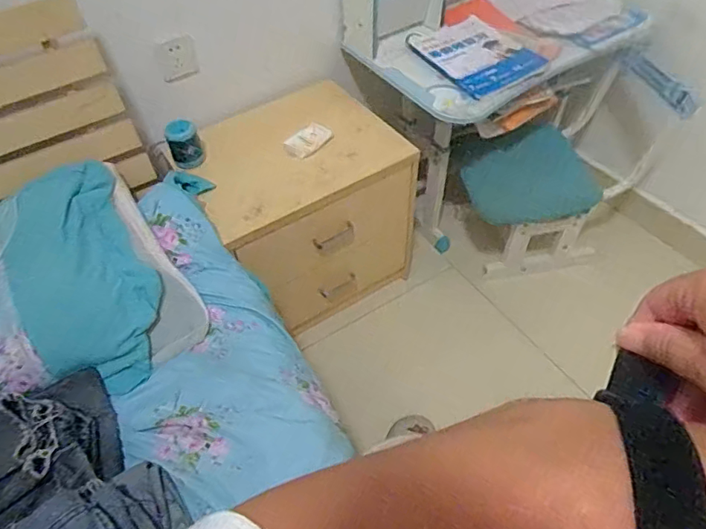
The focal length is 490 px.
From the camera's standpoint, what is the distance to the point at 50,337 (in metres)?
0.76

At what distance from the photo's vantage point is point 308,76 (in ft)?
4.18

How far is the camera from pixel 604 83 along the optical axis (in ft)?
4.28

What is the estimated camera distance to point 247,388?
77.8 centimetres

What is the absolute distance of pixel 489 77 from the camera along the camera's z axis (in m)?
1.11

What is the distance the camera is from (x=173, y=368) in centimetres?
79.3

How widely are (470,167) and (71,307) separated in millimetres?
996

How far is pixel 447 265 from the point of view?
5.150 ft

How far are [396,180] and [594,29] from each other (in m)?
0.59

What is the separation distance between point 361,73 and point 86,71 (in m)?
0.67

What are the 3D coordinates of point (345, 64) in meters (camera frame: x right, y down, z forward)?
(-0.021, -0.521, 1.286)

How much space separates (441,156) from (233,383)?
85.5 centimetres

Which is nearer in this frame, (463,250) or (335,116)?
(335,116)

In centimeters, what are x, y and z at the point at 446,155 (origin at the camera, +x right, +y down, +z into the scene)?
(25.0, -29.3, 134.3)

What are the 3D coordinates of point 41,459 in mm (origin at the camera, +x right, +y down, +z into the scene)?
(-400, 251, 615)

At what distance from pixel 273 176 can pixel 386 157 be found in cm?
25.5

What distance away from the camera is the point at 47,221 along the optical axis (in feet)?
2.65

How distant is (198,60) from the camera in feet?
3.68

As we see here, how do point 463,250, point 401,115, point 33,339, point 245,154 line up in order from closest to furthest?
point 33,339, point 245,154, point 401,115, point 463,250

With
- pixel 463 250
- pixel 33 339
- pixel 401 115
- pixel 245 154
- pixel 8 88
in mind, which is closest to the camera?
pixel 33 339

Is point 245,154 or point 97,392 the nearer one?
point 97,392

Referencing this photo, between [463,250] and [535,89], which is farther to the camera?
[463,250]

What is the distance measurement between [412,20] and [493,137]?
0.35 meters
